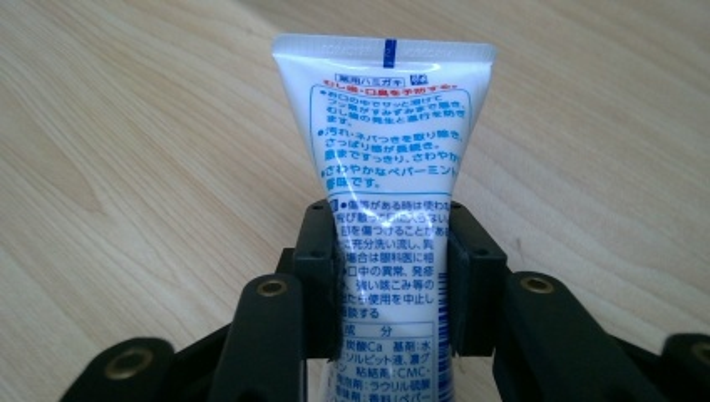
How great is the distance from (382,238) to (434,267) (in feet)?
0.044

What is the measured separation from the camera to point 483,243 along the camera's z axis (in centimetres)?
7.7

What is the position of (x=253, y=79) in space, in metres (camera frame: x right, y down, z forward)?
(-0.050, -0.060, 0.180)

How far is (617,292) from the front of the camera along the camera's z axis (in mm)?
145

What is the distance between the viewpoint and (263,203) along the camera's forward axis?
0.531 feet

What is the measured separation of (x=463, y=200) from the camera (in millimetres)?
158

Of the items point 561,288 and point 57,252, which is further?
point 57,252

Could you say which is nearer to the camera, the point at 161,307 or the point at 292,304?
the point at 292,304

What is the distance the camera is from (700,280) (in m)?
0.145

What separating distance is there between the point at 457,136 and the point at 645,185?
125 mm

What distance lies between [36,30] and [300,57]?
199 mm

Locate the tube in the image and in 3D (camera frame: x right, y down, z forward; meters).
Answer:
[385, 143], at (0.007, -0.013, 0.084)

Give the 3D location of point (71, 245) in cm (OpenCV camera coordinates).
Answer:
(-12.6, 2.0, 16.1)

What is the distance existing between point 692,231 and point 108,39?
290 mm

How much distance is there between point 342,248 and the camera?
0.082 m

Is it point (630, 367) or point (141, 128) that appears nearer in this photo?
point (630, 367)

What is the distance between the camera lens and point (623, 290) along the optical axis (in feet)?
0.475

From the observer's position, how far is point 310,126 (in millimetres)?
86
